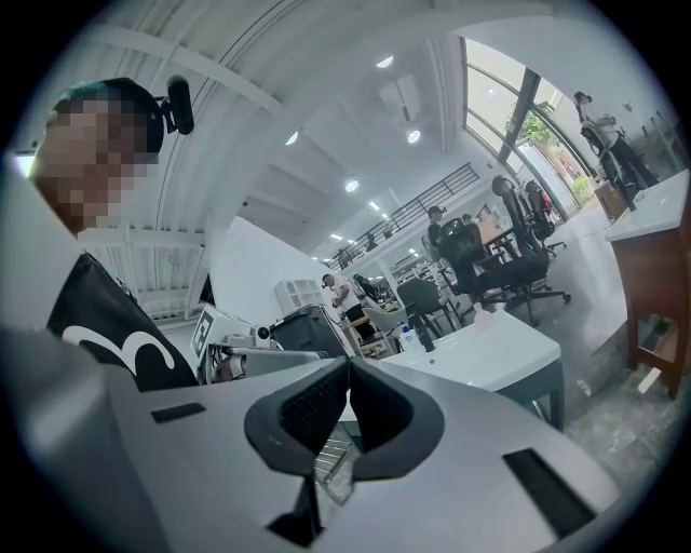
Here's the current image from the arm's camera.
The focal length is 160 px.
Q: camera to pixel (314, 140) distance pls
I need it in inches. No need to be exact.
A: approx. 175 inches
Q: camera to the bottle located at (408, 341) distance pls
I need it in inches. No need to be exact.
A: approx. 26 inches
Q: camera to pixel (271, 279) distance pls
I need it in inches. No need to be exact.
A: approx. 120 inches
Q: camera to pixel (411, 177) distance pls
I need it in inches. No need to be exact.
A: approx. 251 inches
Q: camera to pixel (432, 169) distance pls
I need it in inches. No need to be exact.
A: approx. 229 inches
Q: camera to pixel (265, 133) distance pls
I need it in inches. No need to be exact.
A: approx. 43 inches
